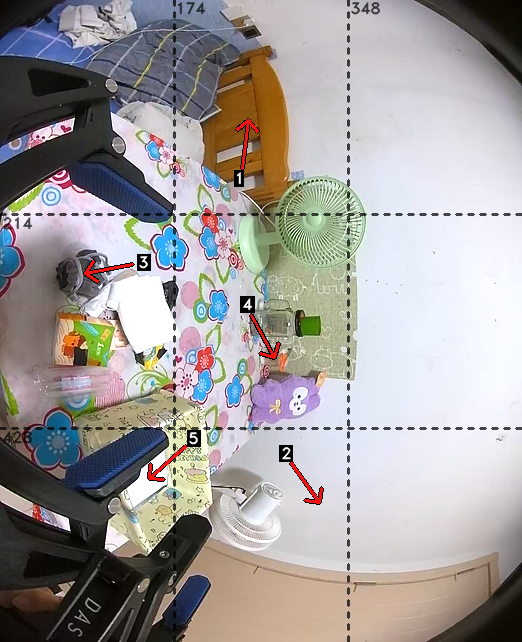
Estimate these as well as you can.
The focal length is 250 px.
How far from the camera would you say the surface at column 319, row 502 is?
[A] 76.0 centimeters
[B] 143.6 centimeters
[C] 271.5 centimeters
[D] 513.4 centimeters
A
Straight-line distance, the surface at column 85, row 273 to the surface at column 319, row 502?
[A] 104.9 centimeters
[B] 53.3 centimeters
A
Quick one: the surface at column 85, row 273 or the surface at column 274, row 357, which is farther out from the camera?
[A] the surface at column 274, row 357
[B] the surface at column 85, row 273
A
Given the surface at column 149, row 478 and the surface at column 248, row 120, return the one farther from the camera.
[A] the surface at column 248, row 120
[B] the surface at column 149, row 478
A
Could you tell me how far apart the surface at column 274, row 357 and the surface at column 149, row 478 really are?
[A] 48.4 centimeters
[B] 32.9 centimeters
A
